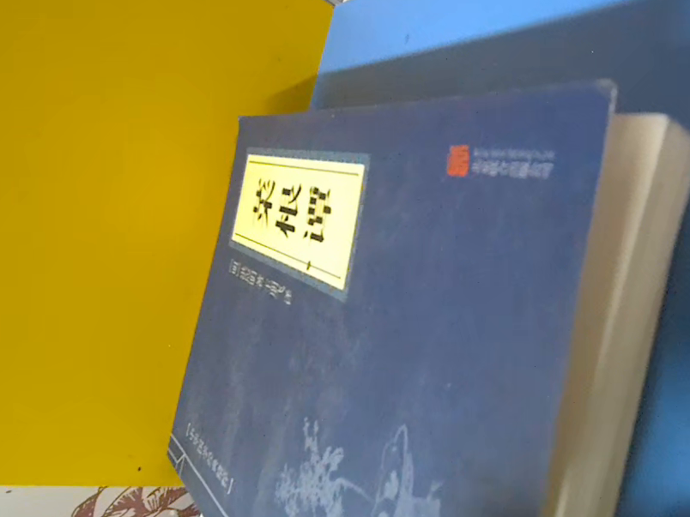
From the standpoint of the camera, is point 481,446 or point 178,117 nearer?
point 481,446

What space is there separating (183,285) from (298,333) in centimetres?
9.5

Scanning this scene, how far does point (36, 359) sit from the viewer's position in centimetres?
22.8

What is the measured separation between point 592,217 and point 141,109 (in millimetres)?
192

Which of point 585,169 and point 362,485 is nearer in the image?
point 585,169

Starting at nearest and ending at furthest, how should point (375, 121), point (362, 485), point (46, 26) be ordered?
1. point (362, 485)
2. point (375, 121)
3. point (46, 26)

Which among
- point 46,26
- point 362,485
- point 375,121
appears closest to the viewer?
point 362,485

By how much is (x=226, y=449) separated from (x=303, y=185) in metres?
0.083

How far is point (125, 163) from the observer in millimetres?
235

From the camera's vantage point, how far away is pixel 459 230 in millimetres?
110

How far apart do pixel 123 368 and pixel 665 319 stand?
0.200 meters

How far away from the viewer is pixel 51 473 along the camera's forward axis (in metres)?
0.233

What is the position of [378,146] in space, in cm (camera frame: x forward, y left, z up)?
(14.4, -1.0, 2.5)

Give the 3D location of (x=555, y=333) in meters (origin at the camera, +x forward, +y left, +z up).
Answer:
(0.084, -0.033, -0.011)

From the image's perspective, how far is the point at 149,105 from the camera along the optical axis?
9.35 inches

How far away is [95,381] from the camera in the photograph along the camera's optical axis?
0.776 ft

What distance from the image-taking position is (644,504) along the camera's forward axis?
95 mm

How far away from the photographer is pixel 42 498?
640mm

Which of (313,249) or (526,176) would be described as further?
(313,249)

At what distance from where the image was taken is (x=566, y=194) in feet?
0.285

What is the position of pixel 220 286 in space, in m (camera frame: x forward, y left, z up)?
(0.231, 0.042, -0.011)

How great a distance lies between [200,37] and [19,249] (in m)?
0.094

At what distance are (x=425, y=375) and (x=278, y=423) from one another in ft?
0.222
